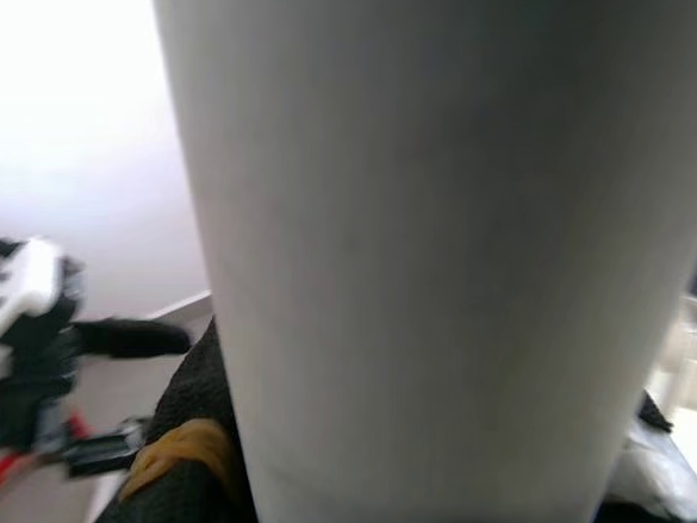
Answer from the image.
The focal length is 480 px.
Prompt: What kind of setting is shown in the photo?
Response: The photo appears to show an indoor room with a pale wall and a light-colored floor.

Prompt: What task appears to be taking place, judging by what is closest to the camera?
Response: Possibly handling a large pale object

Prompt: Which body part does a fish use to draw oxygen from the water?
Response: A fish uses its gills to draw oxygen from the water.

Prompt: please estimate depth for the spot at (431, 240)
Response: The camera is separated from the spot at (431, 240) by 5.2 cm.

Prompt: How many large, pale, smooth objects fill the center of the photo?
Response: There is one large, pale, smooth object in the center.

